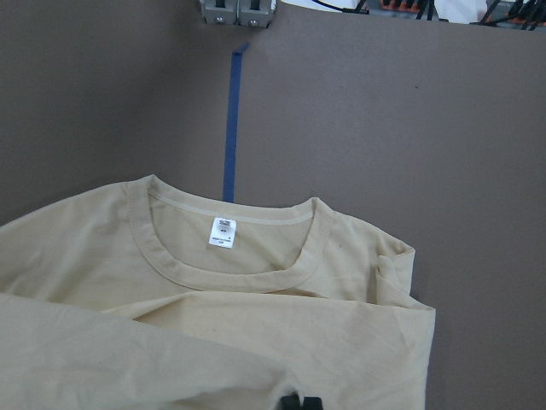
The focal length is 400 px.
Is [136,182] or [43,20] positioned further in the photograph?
[43,20]

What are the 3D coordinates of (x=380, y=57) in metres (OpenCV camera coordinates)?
(0.111, -0.154, 0.409)

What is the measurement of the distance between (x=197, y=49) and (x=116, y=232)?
192 mm

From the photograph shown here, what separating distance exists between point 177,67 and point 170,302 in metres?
0.22

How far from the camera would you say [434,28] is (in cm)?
42.2

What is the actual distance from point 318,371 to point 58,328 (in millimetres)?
209

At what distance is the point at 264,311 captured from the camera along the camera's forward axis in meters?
0.35

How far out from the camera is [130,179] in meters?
0.36

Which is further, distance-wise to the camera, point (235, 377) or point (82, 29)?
point (82, 29)

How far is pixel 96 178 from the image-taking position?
0.35 metres

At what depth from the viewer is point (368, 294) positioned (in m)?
0.36

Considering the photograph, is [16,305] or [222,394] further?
[16,305]

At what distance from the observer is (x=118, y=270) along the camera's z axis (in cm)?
34.1

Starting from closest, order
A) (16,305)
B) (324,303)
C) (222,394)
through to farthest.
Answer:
(222,394)
(16,305)
(324,303)

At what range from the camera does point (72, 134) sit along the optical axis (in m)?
0.36

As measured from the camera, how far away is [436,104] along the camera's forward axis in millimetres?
405

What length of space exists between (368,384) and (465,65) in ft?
1.09

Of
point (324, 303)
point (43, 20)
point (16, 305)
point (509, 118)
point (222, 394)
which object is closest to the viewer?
point (222, 394)

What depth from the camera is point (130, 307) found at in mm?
332

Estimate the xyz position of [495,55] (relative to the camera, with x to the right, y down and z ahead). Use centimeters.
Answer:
(23.8, -16.2, 42.4)

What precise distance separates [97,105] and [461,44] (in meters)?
0.38

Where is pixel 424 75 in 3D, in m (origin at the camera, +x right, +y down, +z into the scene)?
(0.156, -0.136, 0.410)

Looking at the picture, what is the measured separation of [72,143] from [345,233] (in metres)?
0.26
